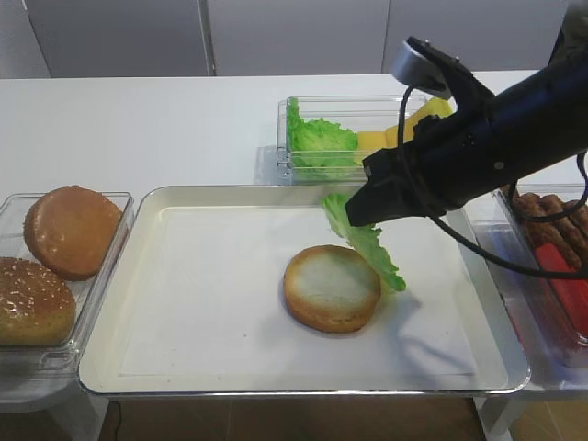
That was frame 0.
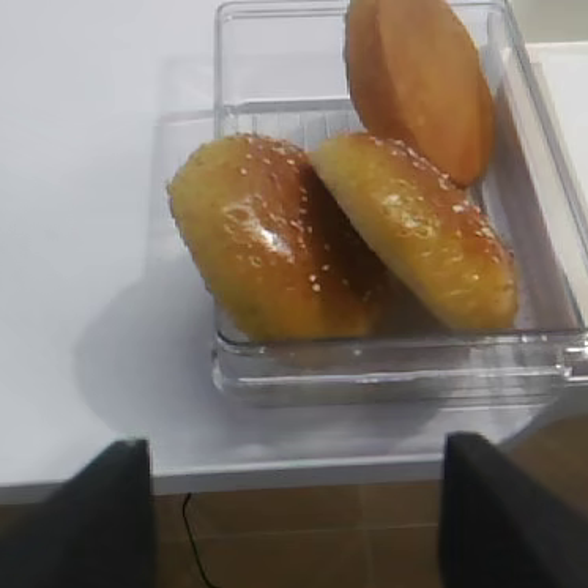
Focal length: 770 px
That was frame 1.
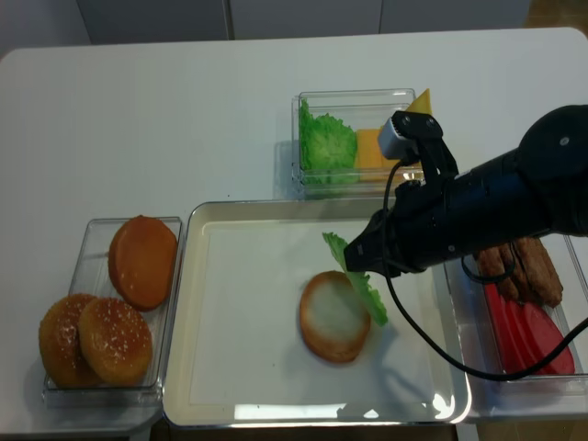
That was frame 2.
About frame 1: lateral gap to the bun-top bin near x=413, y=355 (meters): 0.043 to the right
